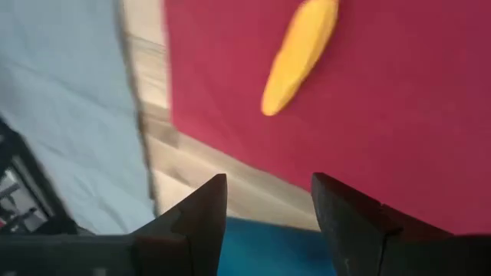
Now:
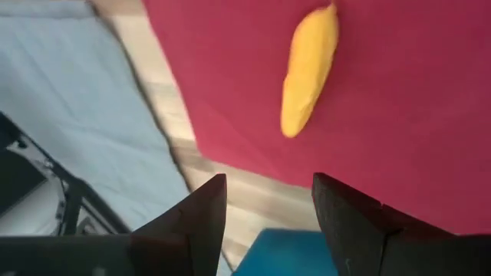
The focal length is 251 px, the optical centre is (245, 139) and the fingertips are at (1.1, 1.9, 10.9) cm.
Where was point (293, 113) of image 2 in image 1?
[276, 91]
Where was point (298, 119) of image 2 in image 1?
[279, 98]
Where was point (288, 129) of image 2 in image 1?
[268, 107]
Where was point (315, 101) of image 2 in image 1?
[300, 83]
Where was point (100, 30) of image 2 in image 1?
out of view
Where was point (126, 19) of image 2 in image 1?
out of view
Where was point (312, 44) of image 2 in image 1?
[312, 26]
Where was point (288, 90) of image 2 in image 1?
[277, 68]
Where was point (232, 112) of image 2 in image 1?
[216, 82]
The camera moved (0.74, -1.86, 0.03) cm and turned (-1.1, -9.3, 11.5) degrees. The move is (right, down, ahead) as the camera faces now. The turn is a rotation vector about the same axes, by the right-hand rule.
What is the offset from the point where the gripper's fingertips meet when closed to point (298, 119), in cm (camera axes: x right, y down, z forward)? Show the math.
Match in image 1: (279, 98)
Lens distortion: small
With the camera's turn undone = (279, 98) rotated by (1.1, 9.3, -11.5) degrees = (312, 81)
Parallax in y = 81 − 119 = -38 px
Pixels from centre = 81 − 139 = -58 px
Depth = (focal length × move down − pixels from centre × move ahead) ÷ parallax = (251 × (-1.86) − (-58) × 0.03) ÷ (-38) = (-466.86 − (-1.74)) ÷ (-38) = -465.12 ÷ (-38) = 12.2 cm
Right of the camera = (x − centre x) × depth ÷ focal length = (298 − 245) × 12.2 ÷ 251 = 2.6 cm
Down from the camera = (y − centre y) × depth ÷ focal length = (119 − 139) × 12.2 ÷ 251 = -1.0 cm
Offset = (right, down, depth) − fingertips = (2.6, -1.0, 12.2) − (1.1, 1.9, 10.9) = (1.5, -2.9, 1.3) cm
Between the fingers? no
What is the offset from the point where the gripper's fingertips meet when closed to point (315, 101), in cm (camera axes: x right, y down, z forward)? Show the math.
Match in image 1: (300, 83)
Lens distortion: small
With the camera's turn undone = (300, 83) rotated by (1.1, 9.3, -11.5) degrees = (331, 61)
Parallax in y = 61 − 101 = -40 px
Pixels from centre = 61 − 139 = -78 px
Depth = (focal length × move down − pixels from centre × move ahead) ÷ parallax = (251 × (-1.86) − (-78) × 0.03) ÷ (-40) = (-466.86 − (-2.34)) ÷ (-40) = -464.52 ÷ (-40) = 11.6 cm
Right of the camera = (x − centre x) × depth ÷ focal length = (315 − 245) × 11.6 ÷ 251 = 3.2 cm
Down from the camera = (y − centre y) × depth ÷ focal length = (101 − 139) × 11.6 ÷ 251 = -1.8 cm
Offset = (right, down, depth) − fingertips = (3.2, -1.8, 11.6) − (1.1, 1.9, 10.9) = (2.1, -3.7, 0.7) cm
Between the fingers? no
